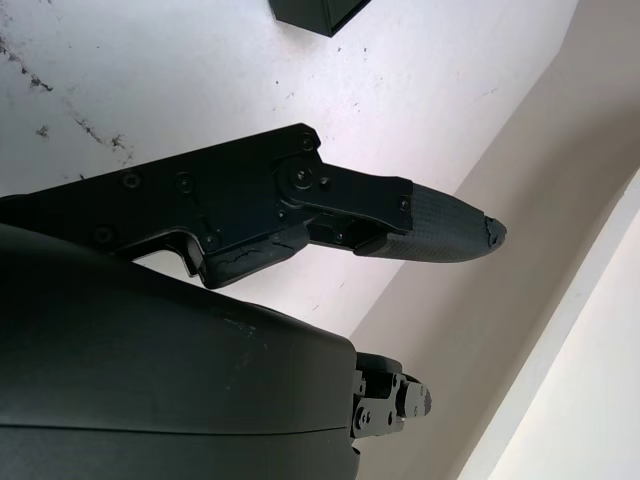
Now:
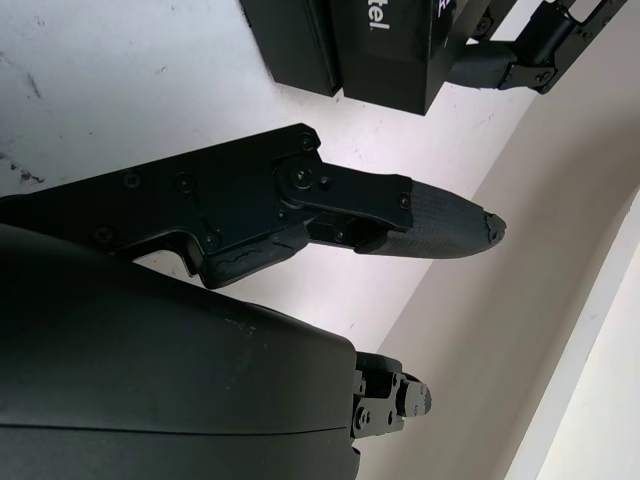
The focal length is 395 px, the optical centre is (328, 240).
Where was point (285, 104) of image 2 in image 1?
[287, 45]
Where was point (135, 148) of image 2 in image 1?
[139, 68]
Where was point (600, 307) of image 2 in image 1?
[585, 287]
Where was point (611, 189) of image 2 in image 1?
[610, 176]
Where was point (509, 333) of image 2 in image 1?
[496, 308]
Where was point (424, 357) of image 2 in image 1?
[411, 326]
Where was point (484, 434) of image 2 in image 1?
[463, 401]
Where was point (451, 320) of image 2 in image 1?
[440, 292]
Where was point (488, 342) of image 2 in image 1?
[474, 315]
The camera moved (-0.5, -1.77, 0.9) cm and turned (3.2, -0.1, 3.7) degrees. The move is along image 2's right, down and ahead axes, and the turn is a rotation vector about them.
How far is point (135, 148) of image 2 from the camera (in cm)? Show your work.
Match in image 1: (139, 68)
Lens distortion: small
With the camera's turn undone = (139, 68) rotated by (-3.2, 0.1, -3.7) degrees = (134, 106)
Disparity in y = 106 − 148 = -42 px
Pixels from centre = 106 − 240 = -134 px
Depth = (focal length × move down − pixels from centre × move ahead) / disparity = (395 × (-1.77) − (-134) × 0.9) / (-42) = (-699.15 − (-120.6)) / (-42) = -578.55 / (-42) = 13.8 cm
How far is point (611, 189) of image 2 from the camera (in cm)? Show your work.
Match in image 1: (610, 176)
Lens distortion: small
With the camera's turn undone = (610, 176) rotated by (-3.2, 0.1, -3.7) degrees = (605, 180)
Disparity in y = 180 − 189 = -9 px, too small to triangulate
Depth ≈ 65.3 cm
